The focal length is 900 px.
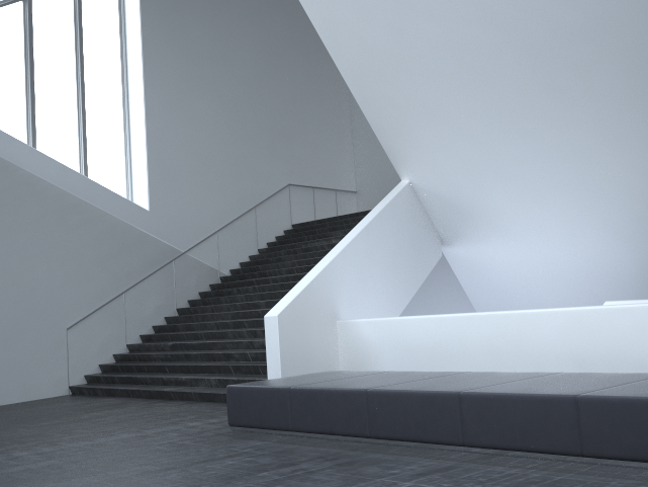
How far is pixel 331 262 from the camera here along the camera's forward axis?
14.5 meters

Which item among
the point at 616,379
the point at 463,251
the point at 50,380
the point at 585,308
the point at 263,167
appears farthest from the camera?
the point at 263,167

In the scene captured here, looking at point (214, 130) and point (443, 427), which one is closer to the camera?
point (443, 427)

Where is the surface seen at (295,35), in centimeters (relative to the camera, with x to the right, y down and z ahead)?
(-81, -592, 2543)

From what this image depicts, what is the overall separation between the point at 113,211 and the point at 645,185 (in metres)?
11.1

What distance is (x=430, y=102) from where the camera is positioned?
1505 cm

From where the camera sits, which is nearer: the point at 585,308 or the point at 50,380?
the point at 585,308

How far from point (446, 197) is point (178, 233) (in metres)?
6.62

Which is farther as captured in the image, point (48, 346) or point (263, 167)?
point (263, 167)

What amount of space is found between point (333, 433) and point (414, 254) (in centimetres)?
962

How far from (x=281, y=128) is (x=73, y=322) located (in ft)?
28.4

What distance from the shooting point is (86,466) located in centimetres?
894

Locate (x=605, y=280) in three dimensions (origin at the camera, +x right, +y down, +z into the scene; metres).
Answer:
(5.29, 0.71, 16.62)

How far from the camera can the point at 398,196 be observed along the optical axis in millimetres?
17462

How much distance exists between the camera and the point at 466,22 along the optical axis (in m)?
12.6

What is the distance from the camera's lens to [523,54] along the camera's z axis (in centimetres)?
1243

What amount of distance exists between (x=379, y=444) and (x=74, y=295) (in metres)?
11.6

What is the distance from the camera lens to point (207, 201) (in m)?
21.8

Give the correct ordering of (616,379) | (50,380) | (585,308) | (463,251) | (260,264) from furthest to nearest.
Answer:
(260,264)
(463,251)
(50,380)
(585,308)
(616,379)

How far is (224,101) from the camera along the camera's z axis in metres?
22.6

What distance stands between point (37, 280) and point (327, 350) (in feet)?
21.8

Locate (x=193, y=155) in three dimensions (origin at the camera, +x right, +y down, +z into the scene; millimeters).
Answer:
(-3091, -2103, 21537)

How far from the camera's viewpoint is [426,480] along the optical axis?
6.80 m
